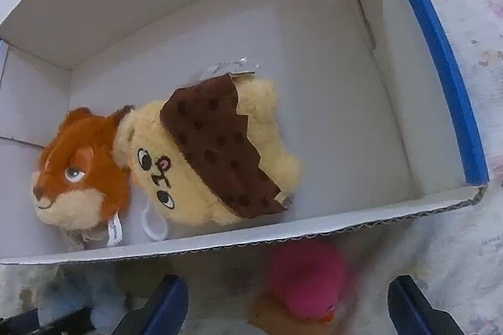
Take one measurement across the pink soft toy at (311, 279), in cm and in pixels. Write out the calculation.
Real size ~ 4.4 cm
Opposite edges: (267, 274), (345, 283)
Apparent size = sqrt((345 - 267)**2 + (283 - 274)**2) = 79 px
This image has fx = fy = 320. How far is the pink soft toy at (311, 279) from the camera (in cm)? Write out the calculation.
Depth = focal length * real size / apparent size = 320 * 4.4 / 79 = 17.8 cm
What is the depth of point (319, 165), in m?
0.206
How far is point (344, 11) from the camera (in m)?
0.210
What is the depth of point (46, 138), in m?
0.258
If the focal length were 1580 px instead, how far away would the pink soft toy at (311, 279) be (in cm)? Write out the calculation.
Depth = focal length * real size / apparent size = 1580 * 4.4 / 79 = 88.0 cm
